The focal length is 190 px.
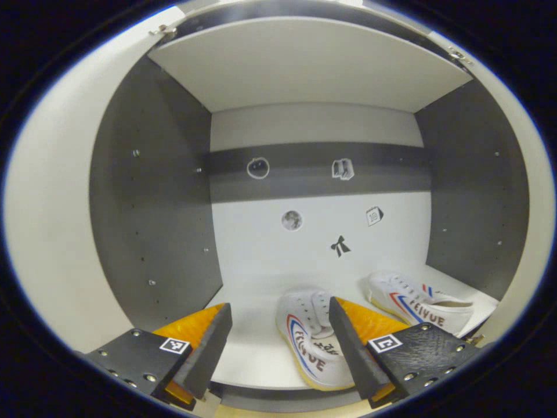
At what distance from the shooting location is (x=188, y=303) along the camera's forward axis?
22.5cm

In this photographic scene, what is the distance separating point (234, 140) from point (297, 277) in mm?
343

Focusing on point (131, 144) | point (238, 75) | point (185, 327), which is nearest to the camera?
point (185, 327)

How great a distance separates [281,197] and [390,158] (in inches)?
9.89

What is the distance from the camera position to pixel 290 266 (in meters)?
0.360

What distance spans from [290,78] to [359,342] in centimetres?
39.2

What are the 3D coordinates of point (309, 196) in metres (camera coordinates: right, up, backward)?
(0.058, 0.027, -0.344)

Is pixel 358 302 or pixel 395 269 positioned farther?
pixel 395 269

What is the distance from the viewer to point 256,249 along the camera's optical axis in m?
0.358

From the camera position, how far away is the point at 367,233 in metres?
0.349

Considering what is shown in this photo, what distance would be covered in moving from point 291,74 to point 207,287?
18.06 inches

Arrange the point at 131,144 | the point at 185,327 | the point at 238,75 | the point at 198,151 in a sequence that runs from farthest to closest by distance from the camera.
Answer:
the point at 198,151, the point at 238,75, the point at 131,144, the point at 185,327

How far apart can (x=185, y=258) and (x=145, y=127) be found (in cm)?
21.5

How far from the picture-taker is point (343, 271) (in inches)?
14.20

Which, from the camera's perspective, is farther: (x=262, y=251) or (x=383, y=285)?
(x=262, y=251)

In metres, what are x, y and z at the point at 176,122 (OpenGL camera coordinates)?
(-0.154, 0.148, -0.220)

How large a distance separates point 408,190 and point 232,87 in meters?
0.433

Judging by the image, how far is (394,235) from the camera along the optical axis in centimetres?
34.8

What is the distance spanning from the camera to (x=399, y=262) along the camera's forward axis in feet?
1.163

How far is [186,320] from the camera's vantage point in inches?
3.82

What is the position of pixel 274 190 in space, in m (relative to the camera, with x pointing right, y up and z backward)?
(-0.008, 0.039, -0.345)

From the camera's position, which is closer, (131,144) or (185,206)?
(131,144)

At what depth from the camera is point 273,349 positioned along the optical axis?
17.0cm
